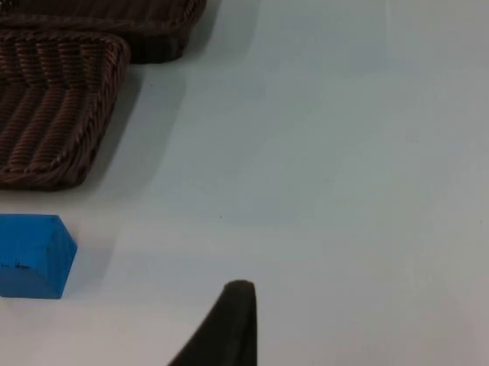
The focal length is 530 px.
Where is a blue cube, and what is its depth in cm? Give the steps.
Position in the image: (38, 247)
Opposite edges: (38, 215), (38, 298)
Size in pixels = 298 - 215 = 83 px
Physical size ≈ 6.6 cm
Distance = focal length · physical size / size in pixels = 530 · 6.6 / 83 = 42.1 cm
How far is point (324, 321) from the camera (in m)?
0.409
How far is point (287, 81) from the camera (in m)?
0.590
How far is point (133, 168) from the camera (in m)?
0.517
